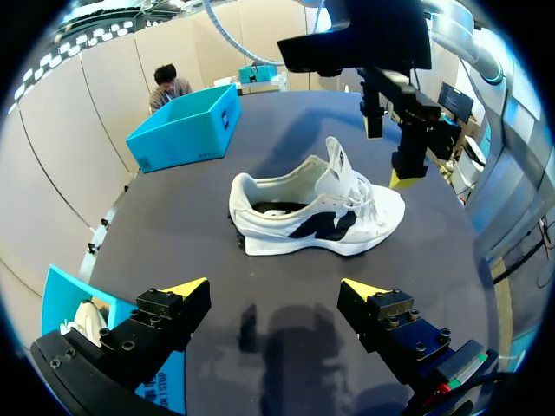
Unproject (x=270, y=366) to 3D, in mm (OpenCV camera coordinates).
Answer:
(-8, 202, 178)

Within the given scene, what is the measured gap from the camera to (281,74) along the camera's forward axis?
1.521m

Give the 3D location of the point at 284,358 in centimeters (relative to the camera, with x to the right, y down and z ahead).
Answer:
(1.1, 19.1, 18.5)

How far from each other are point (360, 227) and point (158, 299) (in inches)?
9.81

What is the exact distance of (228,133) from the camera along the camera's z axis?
514mm

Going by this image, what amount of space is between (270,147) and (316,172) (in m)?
0.270

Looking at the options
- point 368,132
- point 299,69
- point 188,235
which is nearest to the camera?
point 299,69

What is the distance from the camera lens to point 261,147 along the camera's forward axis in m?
0.485

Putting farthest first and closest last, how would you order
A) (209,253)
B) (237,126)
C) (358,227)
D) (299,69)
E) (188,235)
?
(237,126) → (188,235) → (209,253) → (358,227) → (299,69)

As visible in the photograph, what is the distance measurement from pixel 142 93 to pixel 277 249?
2.579 metres

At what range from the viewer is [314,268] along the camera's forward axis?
0.869 feet

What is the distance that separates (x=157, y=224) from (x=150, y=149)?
24.3 centimetres

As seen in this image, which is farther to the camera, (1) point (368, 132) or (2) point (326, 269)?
(2) point (326, 269)

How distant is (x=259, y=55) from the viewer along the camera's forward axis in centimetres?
167.4

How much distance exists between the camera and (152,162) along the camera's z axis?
45.8cm

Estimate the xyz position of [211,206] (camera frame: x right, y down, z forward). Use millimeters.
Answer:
(-133, -12, 362)

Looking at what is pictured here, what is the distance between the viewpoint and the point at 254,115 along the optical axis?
650 millimetres

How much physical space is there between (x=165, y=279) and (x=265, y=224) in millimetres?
212

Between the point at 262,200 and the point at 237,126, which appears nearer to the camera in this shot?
the point at 262,200

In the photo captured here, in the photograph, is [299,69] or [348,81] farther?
[348,81]

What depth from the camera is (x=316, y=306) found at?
0.746 ft

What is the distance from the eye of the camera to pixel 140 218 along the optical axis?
1.188 ft

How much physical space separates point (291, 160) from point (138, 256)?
0.416m
